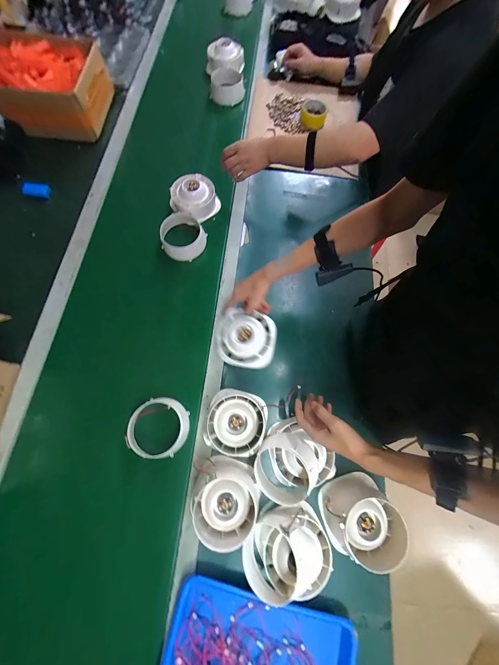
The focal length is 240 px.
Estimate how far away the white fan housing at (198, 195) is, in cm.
72.7
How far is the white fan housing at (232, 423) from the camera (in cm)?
52.5
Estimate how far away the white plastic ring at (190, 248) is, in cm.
68.9
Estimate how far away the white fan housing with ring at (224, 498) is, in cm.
47.7
